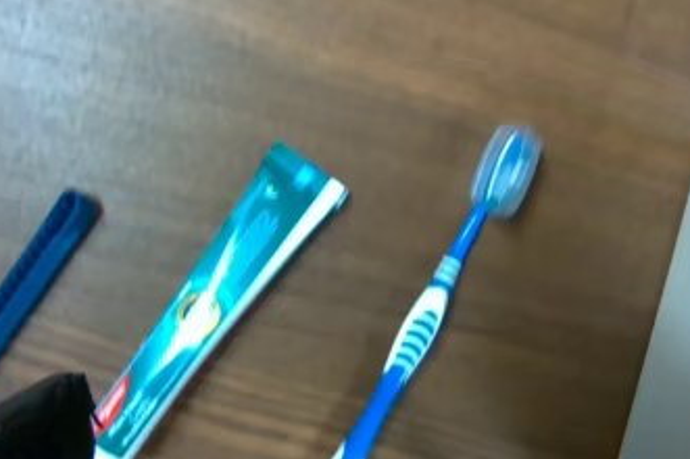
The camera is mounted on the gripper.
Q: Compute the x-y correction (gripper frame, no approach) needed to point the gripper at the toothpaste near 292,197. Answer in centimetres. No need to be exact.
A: Shift 5cm left and 5cm down.
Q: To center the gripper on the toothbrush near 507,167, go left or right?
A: Going by the photo, right.
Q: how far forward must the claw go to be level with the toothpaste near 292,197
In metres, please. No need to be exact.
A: I'd say 0.16m.
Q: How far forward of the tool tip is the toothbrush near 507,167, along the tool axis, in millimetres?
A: Roughly 163mm ahead of the tips.
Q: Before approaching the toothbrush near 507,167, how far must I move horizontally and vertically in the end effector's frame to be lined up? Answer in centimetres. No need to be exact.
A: You'd move 3cm right and 4cm down.
